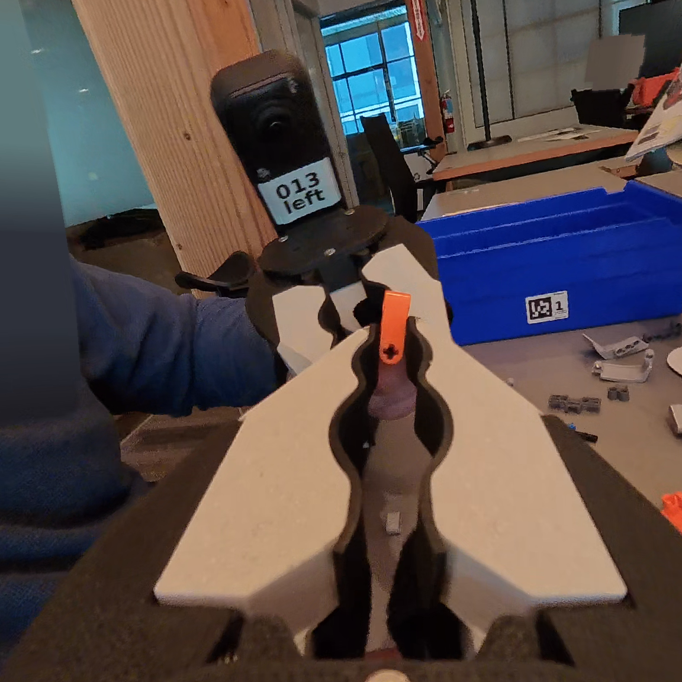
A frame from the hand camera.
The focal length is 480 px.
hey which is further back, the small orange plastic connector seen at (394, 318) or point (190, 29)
Point (190, 29).
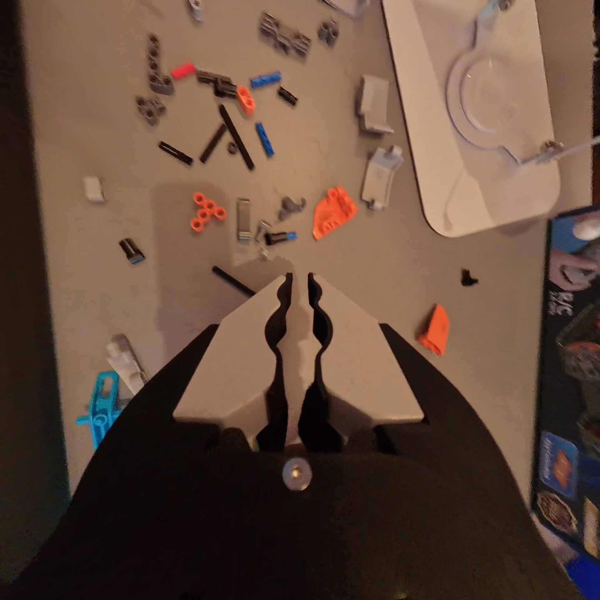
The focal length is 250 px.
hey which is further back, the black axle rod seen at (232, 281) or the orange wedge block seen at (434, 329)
The orange wedge block.
